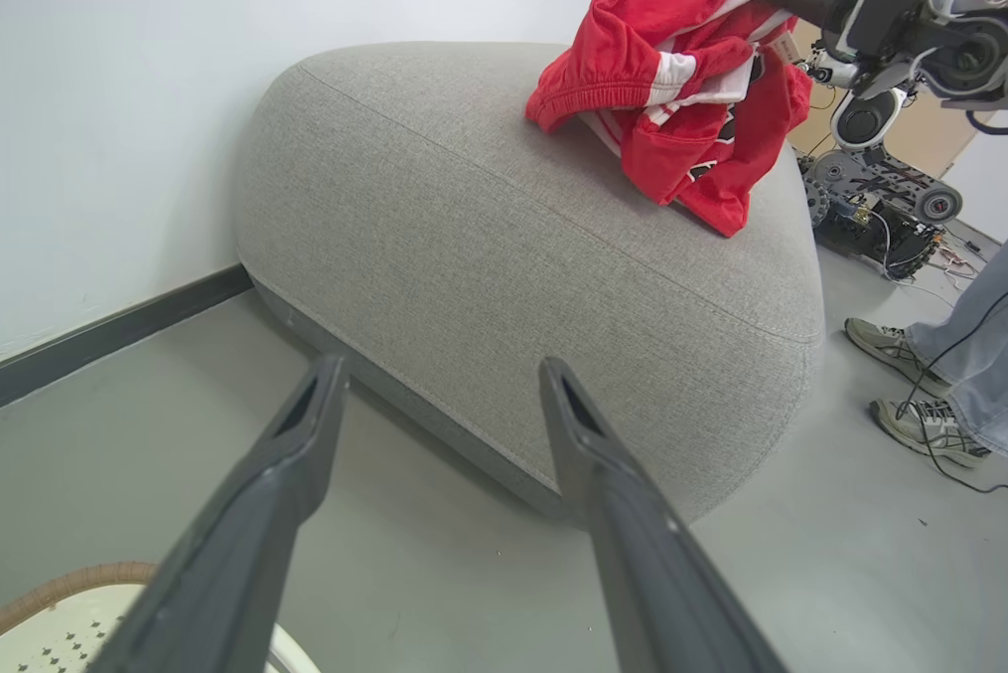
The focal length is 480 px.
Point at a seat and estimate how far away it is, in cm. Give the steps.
Position in the image: (496, 225)
Edge pixels: (244, 135), (806, 395)
Size in the image = √((806 − 244)² + (395 − 135)²) = 619 px
Actual size ≈ 51.8 cm
Distance from the camera = focal length × actual size / size in the image = 480 × 51.8 / 619 = 40.2 cm
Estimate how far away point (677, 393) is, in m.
0.349
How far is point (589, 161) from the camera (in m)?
0.381
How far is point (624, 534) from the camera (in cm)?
7.8
